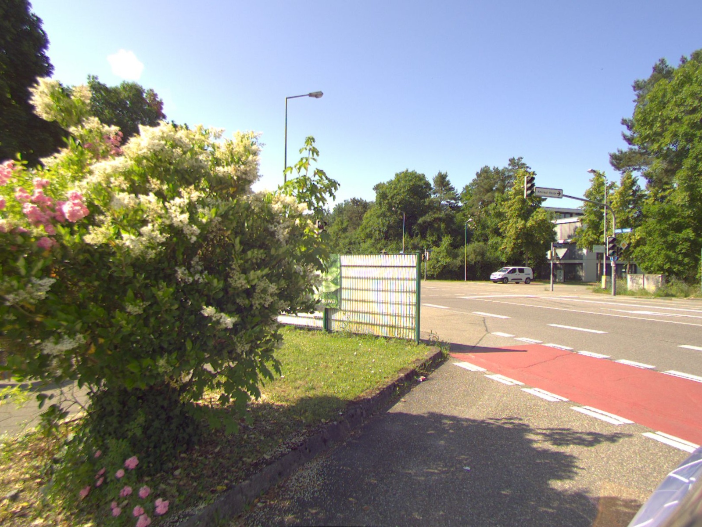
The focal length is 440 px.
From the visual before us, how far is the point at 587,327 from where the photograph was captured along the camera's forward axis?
380 inches

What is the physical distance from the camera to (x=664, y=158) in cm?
3573

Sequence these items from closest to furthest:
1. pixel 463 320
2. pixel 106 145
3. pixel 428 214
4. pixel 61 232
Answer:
pixel 61 232 → pixel 106 145 → pixel 463 320 → pixel 428 214

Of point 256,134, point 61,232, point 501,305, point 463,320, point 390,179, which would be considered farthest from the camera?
point 390,179

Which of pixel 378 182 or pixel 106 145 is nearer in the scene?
pixel 106 145

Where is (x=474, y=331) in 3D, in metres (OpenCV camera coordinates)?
(2.51, 1.34, 9.00)

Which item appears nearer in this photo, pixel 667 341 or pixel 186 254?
pixel 186 254

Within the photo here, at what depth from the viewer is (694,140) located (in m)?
30.9

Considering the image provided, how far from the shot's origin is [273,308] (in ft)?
30.2

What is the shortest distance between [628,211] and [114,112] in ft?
156

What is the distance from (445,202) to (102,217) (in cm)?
6394

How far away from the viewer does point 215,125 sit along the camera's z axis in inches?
110

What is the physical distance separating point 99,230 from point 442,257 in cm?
5560

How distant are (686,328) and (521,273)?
3952 centimetres

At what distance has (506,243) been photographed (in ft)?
171

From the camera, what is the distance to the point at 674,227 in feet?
100

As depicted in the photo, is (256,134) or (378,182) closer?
(256,134)

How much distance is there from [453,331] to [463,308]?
5.04m

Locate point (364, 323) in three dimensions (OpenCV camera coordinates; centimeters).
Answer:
(24, 106, 801)

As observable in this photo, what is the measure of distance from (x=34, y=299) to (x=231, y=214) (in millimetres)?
1118

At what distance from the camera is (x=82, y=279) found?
2124 mm

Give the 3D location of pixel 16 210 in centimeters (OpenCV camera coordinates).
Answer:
(-157, -24, 198)

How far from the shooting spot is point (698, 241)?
28923 mm
